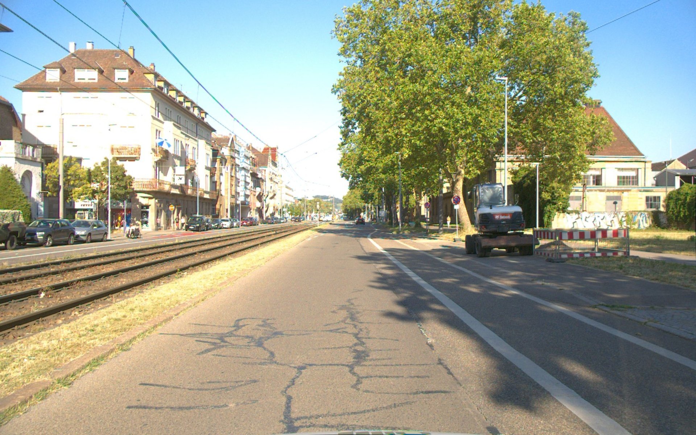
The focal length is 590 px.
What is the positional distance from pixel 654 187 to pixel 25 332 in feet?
226

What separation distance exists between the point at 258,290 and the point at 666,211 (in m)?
52.2

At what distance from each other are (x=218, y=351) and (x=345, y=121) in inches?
1494

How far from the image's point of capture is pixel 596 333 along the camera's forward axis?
27.1 feet

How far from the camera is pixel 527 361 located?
257 inches

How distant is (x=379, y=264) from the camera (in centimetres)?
1946

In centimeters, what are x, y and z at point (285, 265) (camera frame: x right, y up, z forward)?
(-212, -152, 1823)

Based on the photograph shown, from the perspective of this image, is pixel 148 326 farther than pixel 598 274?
No

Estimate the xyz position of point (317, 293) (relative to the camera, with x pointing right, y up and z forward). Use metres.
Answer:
(-0.72, -1.52, 11.74)

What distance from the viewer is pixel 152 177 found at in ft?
222

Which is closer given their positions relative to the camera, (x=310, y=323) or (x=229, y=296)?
(x=310, y=323)

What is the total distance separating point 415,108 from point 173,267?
20.2 metres

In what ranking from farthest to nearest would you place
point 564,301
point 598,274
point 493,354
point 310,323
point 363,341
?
point 598,274, point 564,301, point 310,323, point 363,341, point 493,354

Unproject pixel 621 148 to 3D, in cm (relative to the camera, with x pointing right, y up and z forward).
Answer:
(3302, 763, 7204)

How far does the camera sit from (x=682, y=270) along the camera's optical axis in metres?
15.4

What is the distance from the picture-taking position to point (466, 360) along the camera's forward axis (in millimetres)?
6470

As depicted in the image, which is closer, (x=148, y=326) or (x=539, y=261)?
(x=148, y=326)

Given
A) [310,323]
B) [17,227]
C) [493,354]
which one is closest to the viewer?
[493,354]

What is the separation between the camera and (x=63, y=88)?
2616 inches

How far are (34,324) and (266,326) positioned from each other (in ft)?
11.1

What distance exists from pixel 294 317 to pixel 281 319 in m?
0.30

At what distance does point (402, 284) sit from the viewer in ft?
44.9

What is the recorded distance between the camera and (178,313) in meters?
8.84
